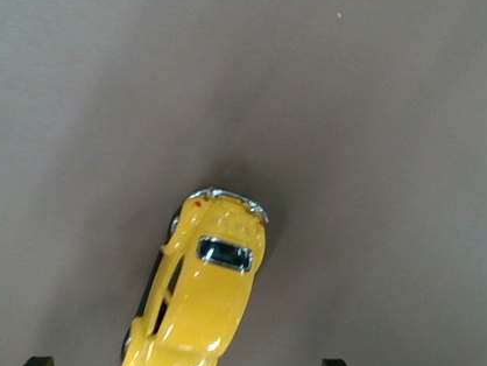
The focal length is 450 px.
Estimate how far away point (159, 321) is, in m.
0.21
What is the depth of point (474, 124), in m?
0.24
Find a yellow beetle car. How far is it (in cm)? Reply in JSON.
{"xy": [195, 300], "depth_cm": 20.0}
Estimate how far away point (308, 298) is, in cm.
25.1
